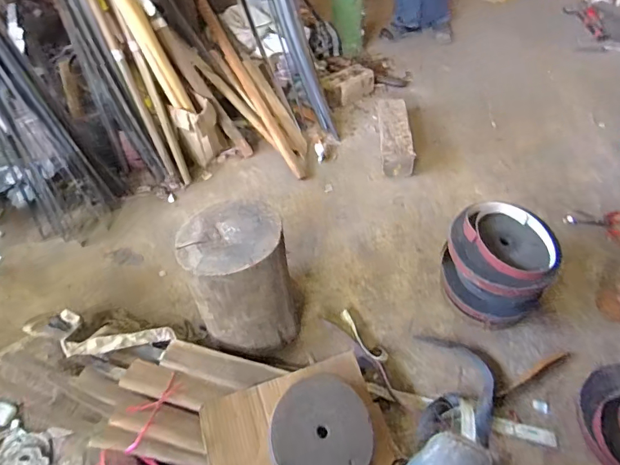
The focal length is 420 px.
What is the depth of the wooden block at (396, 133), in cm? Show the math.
Edges: (391, 98), (401, 177)
Physical size ≈ 26.7 cm
Apparent size = √((401 − 391)² + (177 − 98)²) = 80 px
Distance = focal length × physical size ÷ apparent size = 420 × 26.7 ÷ 80 = 140.2 cm
